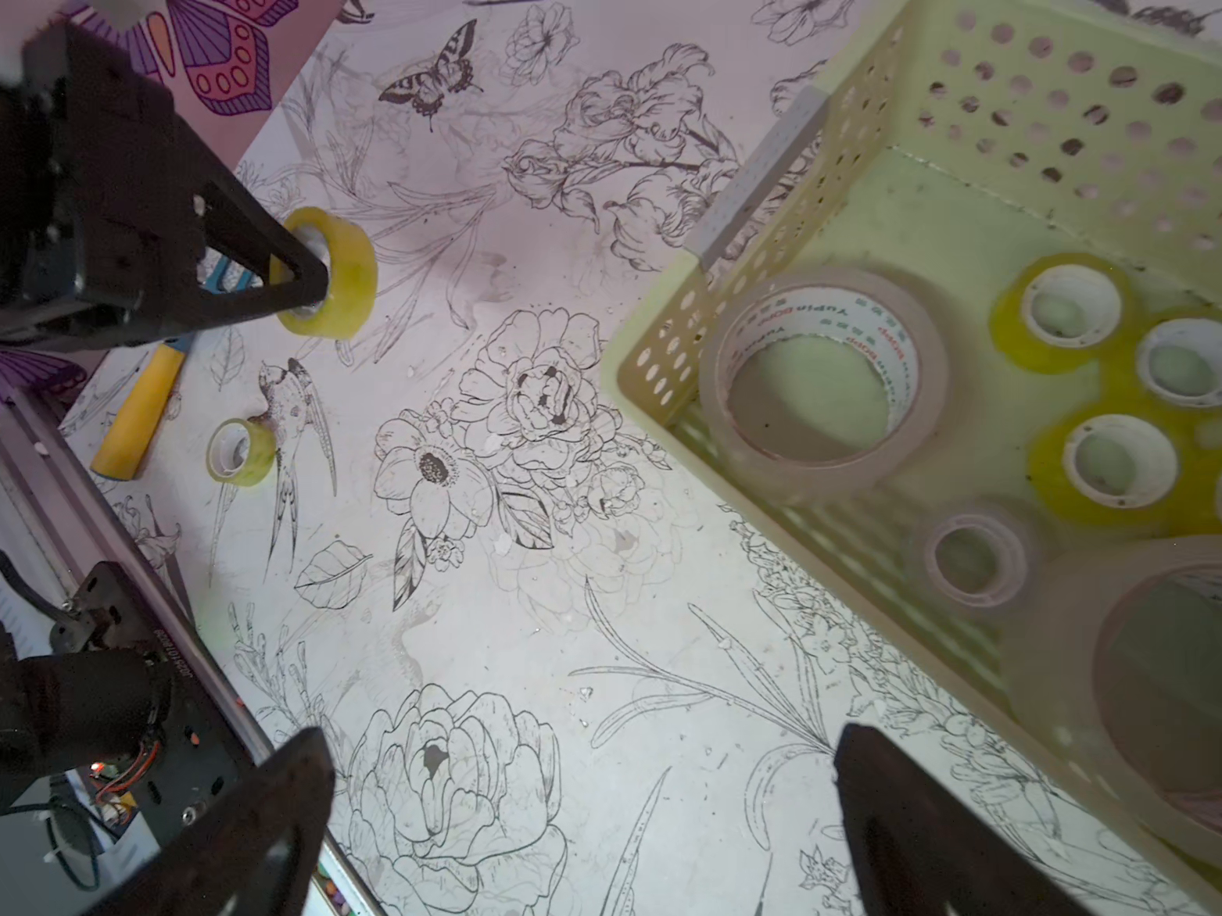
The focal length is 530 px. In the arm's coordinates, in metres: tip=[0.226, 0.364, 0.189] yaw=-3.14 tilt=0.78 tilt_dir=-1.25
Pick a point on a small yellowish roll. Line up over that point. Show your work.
Small yellowish roll: pixel (1196, 363)
Where the gripper would land: (695, 669)
Offset right in the picture ≈ 0.215 m
Offset up in the picture ≈ 0.121 m
Picture right, in the arm's axes = (cos(yaw), sin(yaw)) = (cos(-3.14), sin(-3.14)) = (-1.000, -0.002)
Picture up, in the arm's axes = (-sin(yaw), cos(yaw)) = (0.002, -1.000)
Move = offset right · picture right + offset up · picture up = 0.215 · (-1.000, -0.002) + 0.121 · (0.002, -1.000) = (-0.215, -0.121) m
Goal = tip + move = (0.226, 0.364) + (-0.215, -0.121) = (0.011, 0.243) m
Length of the move = √((-0.215)² + (-0.121)²) = 0.247 m
Already lined up (within 0.02 m)? 0.247 ≥ 0.02, so no
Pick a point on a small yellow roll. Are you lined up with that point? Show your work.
Small yellow roll: pixel (1066, 314)
Where the gripper would land: (695, 669)
Offset right in the picture ≈ 0.174 m
Offset up in the picture ≈ 0.149 m
Picture right, in the arm's axes = (cos(yaw), sin(yaw)) = (cos(-3.14), sin(-3.14)) = (-1.000, -0.002)
Picture up, in the arm's axes = (-sin(yaw), cos(yaw)) = (0.002, -1.000)
Move = offset right · picture right + offset up · picture up = 0.174 · (-1.000, -0.002) + 0.149 · (0.002, -1.000) = (-0.174, -0.149) m
Goal = tip + move = (0.226, 0.364) + (-0.174, -0.149) = (0.052, 0.215) m
Length of the move = √((-0.174)² + (-0.149)²) = 0.229 m
Lined up (within 0.02 m)? 0.229 ≥ 0.02, so no
